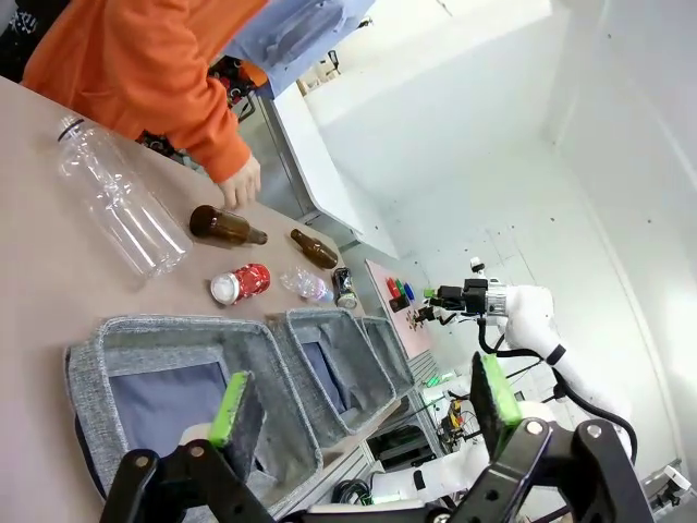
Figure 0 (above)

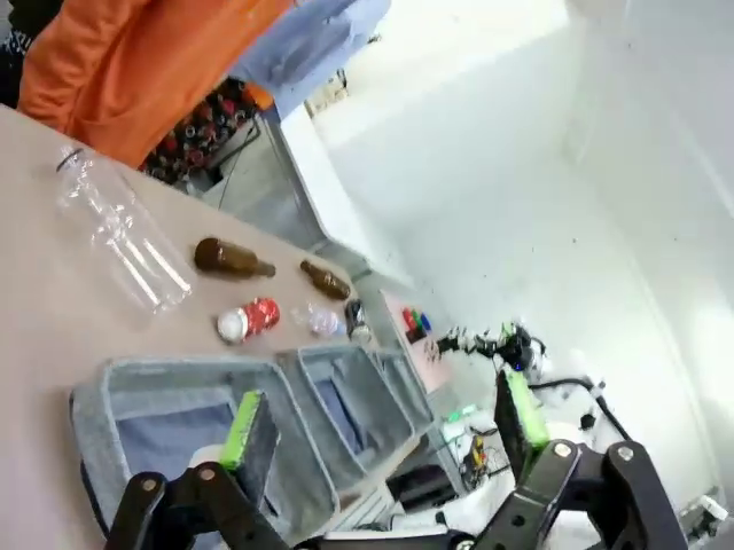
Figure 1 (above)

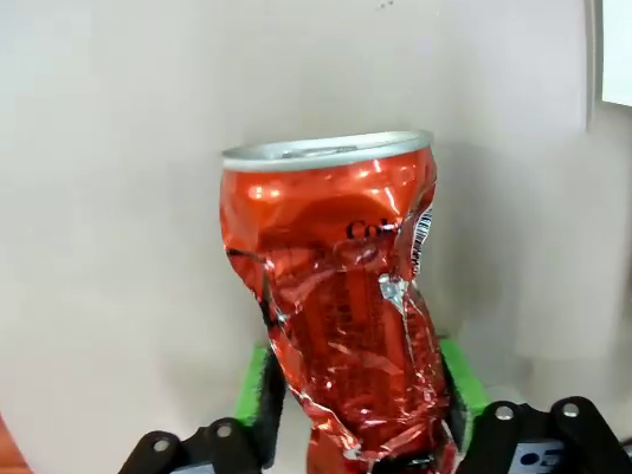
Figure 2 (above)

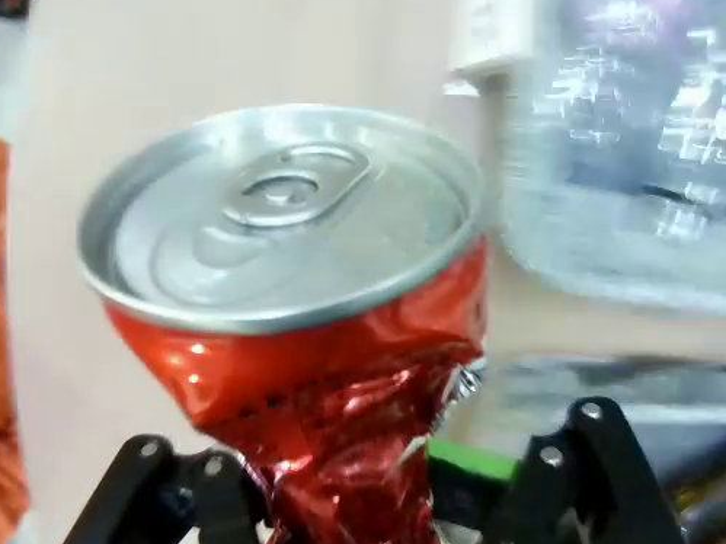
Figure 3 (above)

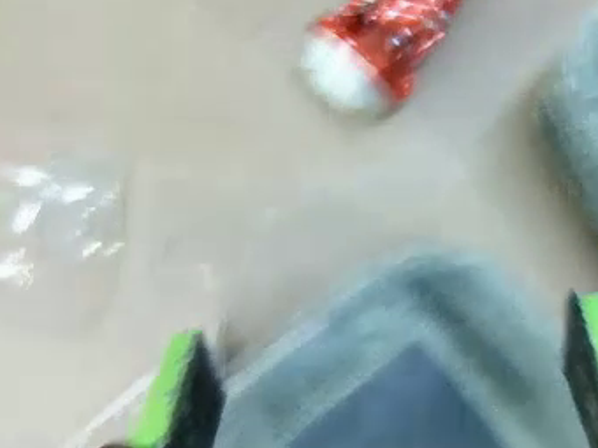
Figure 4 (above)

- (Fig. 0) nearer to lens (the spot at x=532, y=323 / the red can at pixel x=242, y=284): the red can at pixel x=242, y=284
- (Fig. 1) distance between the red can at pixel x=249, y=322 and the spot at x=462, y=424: 1721 millimetres
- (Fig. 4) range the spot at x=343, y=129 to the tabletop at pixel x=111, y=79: 122 millimetres
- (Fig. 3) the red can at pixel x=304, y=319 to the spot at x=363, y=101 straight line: 198 millimetres
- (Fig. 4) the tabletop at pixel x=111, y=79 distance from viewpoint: 311 millimetres
